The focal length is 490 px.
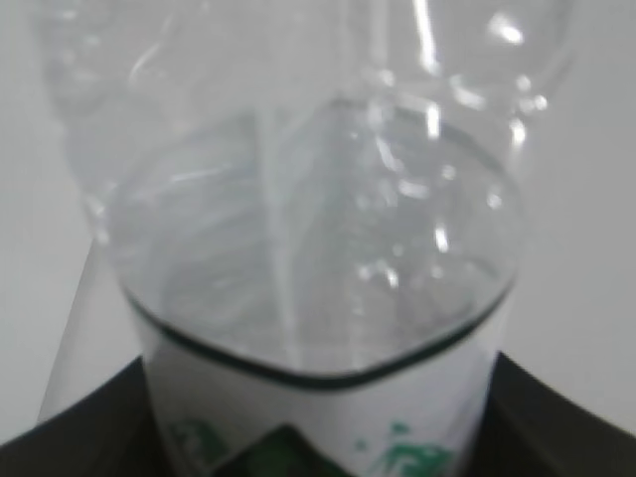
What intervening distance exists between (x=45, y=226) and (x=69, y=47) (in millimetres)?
177

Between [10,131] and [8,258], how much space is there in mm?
111

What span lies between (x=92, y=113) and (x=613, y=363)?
52.5 centimetres

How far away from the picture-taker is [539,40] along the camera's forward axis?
48.4 centimetres

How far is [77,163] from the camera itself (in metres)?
0.520

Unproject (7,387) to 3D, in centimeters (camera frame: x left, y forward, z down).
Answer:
(27.2, 42.7, 14.5)

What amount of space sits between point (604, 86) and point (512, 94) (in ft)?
0.259

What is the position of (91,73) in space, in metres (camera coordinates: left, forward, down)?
(0.228, 0.492, -0.147)

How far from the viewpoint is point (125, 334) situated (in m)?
0.507

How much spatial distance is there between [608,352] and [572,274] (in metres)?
0.066

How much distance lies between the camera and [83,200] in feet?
1.738

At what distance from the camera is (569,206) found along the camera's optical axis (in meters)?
0.436

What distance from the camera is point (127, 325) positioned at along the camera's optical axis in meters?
0.512

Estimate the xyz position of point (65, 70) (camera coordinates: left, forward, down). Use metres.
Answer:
(0.253, 0.488, -0.149)

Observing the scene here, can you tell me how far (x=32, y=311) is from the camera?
1.501ft

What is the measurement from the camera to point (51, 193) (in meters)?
0.483

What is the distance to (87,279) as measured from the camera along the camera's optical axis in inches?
21.16

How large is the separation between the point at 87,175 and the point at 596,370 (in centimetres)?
50.3
